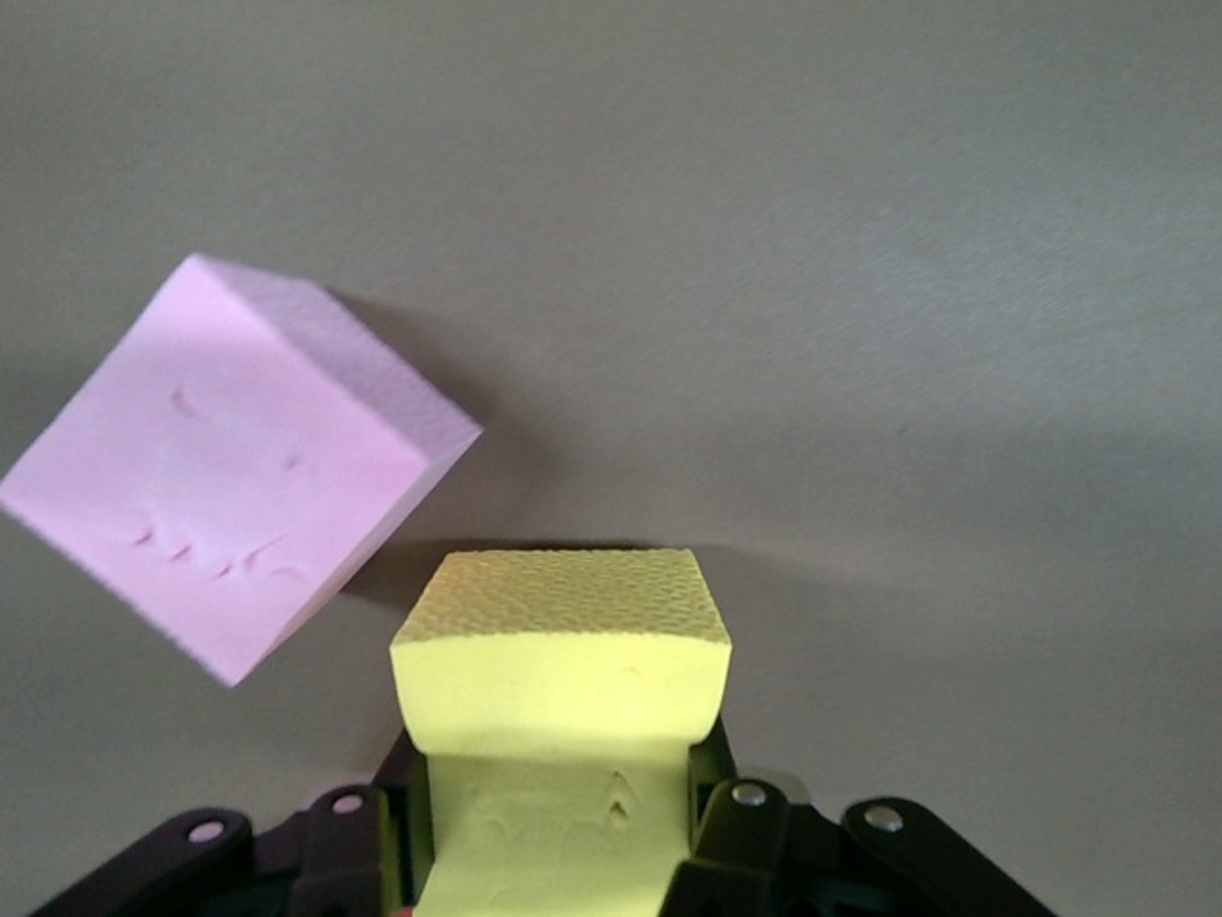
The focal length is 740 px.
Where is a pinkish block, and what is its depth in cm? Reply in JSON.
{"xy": [231, 459], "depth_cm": 14.3}
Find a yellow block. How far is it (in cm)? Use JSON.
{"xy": [566, 652], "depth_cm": 12.9}
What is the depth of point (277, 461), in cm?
14.4
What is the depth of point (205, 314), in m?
0.139
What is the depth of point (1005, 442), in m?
0.205
